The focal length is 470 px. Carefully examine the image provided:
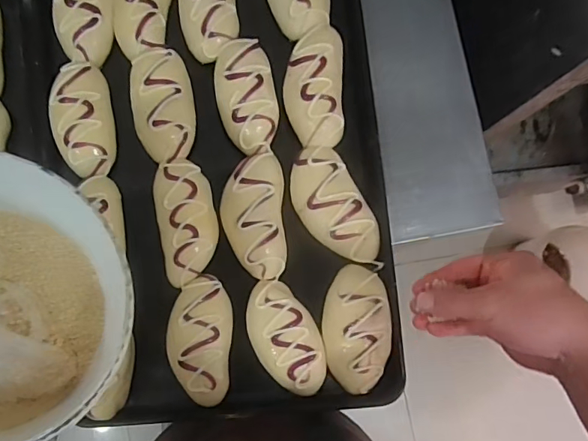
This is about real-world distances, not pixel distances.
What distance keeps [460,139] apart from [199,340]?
401mm

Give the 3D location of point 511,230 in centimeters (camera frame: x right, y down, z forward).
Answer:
(58.1, 4.2, 144.7)

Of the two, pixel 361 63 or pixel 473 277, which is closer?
pixel 473 277

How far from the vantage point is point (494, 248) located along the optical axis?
1445mm

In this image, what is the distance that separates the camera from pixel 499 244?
144.6 cm

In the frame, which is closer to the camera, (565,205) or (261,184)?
(261,184)

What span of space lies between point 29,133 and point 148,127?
0.504ft

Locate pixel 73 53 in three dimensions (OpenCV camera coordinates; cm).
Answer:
(-27.6, -20.6, 56.8)

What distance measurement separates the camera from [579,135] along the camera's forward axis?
132.3 centimetres

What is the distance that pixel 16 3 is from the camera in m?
0.579

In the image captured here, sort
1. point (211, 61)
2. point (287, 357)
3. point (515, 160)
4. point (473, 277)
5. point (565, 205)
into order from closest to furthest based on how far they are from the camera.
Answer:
1. point (473, 277)
2. point (287, 357)
3. point (211, 61)
4. point (515, 160)
5. point (565, 205)

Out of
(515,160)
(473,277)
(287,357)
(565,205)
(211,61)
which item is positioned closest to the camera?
(473,277)

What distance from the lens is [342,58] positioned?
62.2 centimetres

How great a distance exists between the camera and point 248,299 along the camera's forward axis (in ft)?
1.799

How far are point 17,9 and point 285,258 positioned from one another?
465 mm

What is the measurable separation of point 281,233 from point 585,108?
1.039 meters

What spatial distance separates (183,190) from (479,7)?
0.543m

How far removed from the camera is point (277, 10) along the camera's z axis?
0.619 m

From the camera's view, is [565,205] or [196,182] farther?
[565,205]

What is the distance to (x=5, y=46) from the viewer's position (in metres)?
0.575

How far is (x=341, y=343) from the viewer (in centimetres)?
52.9

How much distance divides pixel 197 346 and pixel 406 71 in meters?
0.437

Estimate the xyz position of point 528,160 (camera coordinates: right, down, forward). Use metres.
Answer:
(0.543, -0.132, 1.288)
